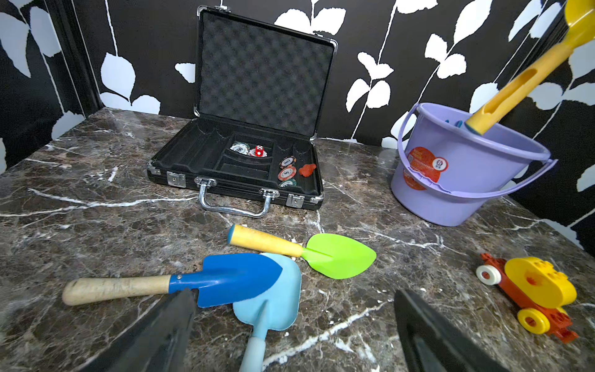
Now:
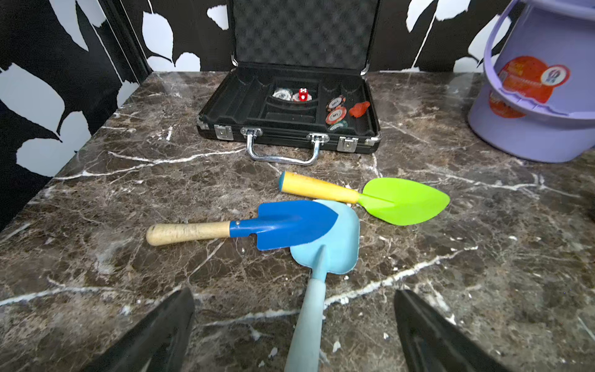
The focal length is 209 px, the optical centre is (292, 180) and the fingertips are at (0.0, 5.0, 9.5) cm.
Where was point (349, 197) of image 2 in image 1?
[294, 250]
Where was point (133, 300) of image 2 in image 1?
out of view
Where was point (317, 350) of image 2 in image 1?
out of view
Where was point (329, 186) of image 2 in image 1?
[276, 239]
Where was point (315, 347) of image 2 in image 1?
out of view
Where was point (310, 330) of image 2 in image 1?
out of view
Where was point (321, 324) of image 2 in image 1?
out of view
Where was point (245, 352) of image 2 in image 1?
out of view
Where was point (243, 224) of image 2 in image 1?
[185, 278]
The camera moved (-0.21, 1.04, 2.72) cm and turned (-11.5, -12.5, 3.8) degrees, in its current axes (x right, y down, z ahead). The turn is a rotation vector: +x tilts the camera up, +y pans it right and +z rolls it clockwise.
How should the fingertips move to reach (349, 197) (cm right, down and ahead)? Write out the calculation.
Same point in image 1: (294, 250)
Lens distortion: small
Corrected for the turn = (294, 250) rotated by (11.5, 12.5, -3.8) degrees = (343, 205)
Disparity in y = 205 - 197 = 8 px, too small to triangulate
Depth ≈ 26.6 cm
Right of the camera ≈ 7.3 cm
Down from the camera ≈ 2.0 cm
From the fingertips = (right, down, depth) - fingertips = (7.3, 2.0, 26.6) - (0.0, 5.0, 9.5) = (7.3, -3.0, 17.1) cm
Between the fingers? no
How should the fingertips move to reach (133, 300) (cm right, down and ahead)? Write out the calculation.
Same point in image 1: out of view, so can't triangulate
Depth ≈ 19.9 cm
Right of the camera ≈ -15.2 cm
Down from the camera ≈ 10.8 cm
From the fingertips = (right, down, depth) - fingertips = (-15.2, 10.8, 19.9) - (0.0, 5.0, 9.5) = (-15.2, 5.8, 10.4) cm
Between the fingers? no
